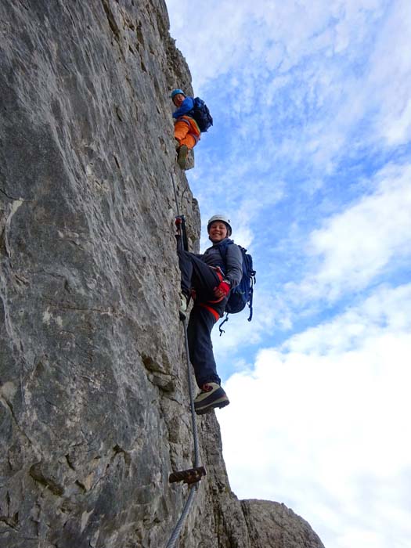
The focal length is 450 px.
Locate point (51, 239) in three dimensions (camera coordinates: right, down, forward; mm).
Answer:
(-1021, -231, 2980)

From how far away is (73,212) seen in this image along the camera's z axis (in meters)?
3.22

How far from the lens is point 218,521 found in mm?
7676

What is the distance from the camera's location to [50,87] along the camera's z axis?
333cm

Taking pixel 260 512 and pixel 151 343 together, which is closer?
pixel 151 343

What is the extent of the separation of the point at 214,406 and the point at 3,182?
373 cm

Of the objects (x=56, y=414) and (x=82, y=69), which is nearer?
(x=56, y=414)

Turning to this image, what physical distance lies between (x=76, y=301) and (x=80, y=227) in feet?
1.84

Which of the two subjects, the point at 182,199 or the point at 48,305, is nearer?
the point at 48,305

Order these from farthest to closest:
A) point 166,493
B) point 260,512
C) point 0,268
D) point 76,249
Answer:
point 260,512, point 166,493, point 76,249, point 0,268

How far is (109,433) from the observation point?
10.0 feet

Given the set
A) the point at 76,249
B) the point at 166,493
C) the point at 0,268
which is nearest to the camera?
the point at 0,268

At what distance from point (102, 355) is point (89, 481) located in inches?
31.7

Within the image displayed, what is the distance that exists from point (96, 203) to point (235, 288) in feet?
12.8

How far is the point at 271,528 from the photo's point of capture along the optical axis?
8.12 m

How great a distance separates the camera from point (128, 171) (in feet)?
15.9

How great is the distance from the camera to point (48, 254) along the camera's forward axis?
2.92m

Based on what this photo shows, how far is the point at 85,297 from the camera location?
124 inches

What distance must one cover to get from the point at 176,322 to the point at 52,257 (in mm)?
2447

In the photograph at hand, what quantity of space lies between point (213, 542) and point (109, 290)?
5.10m

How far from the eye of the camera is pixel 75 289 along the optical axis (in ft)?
10.1

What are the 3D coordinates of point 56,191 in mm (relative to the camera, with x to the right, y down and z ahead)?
(-1014, -563, 3070)

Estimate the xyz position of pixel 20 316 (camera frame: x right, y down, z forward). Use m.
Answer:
(-1.06, 0.24, 2.58)
